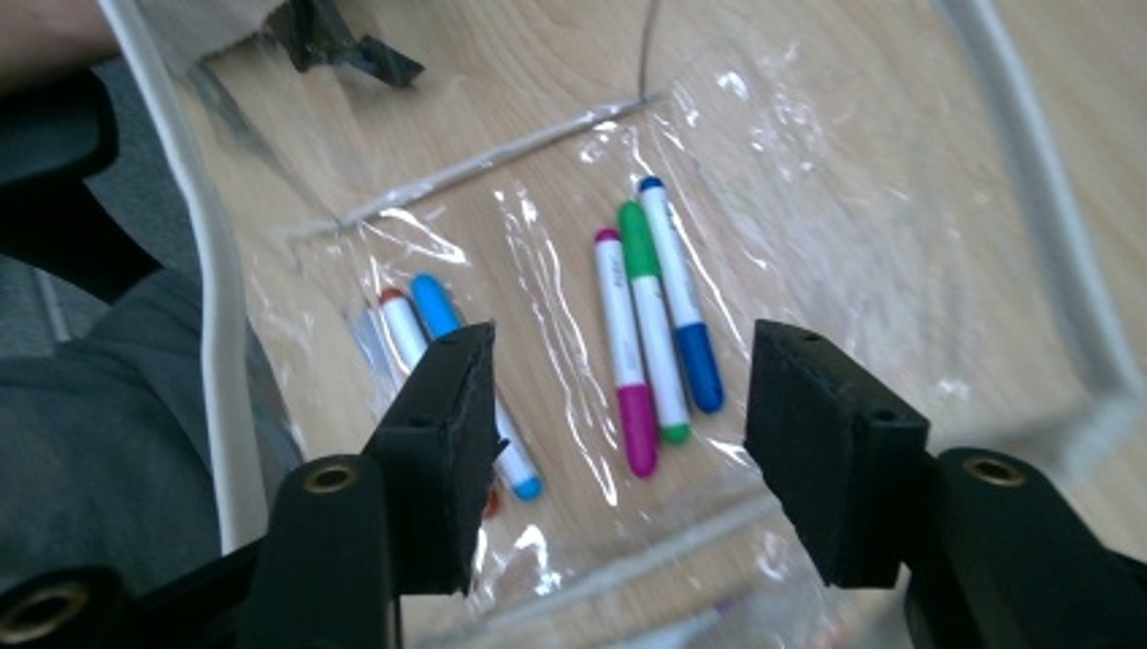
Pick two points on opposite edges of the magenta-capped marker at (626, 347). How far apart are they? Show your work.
Real size ~ 13.4 cm
Endpoints: (608, 227), (647, 476)
Size in pixels = sqrt((647 - 608)**2 + (476 - 227)**2) = 252 px
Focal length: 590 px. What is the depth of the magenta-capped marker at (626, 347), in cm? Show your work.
Distance from the camera = focal length * real size / size in pixels = 590 * 13.4 / 252 = 31.4 cm
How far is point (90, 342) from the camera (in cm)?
39.2
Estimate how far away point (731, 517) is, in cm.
29.4
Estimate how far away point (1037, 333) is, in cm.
31.4
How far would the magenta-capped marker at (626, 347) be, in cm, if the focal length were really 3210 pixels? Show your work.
Distance from the camera = focal length * real size / size in pixels = 3210 * 13.4 / 252 = 170.7 cm
